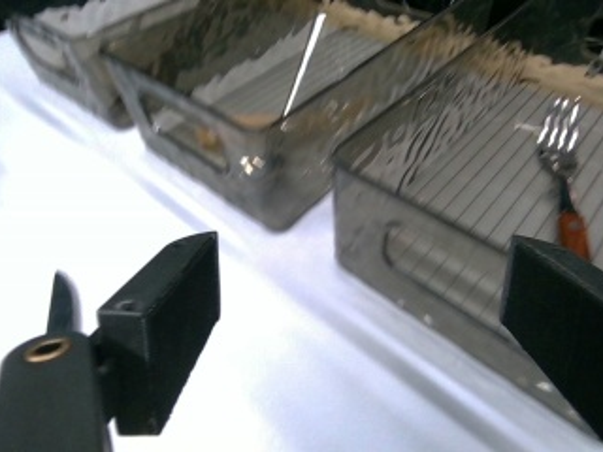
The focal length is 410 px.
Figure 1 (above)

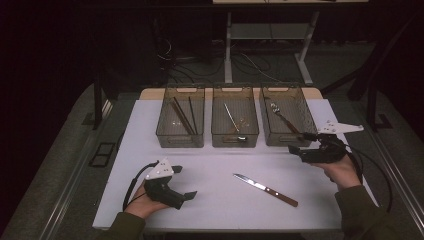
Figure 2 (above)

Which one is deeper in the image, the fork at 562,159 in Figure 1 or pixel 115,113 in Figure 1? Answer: Pixel 115,113 in Figure 1
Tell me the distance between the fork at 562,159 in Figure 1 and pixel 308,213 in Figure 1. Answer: 6.9 inches
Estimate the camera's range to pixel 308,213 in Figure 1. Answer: 10.2 inches
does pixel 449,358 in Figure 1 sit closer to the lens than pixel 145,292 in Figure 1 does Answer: No
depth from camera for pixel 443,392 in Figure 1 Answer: 7.1 inches
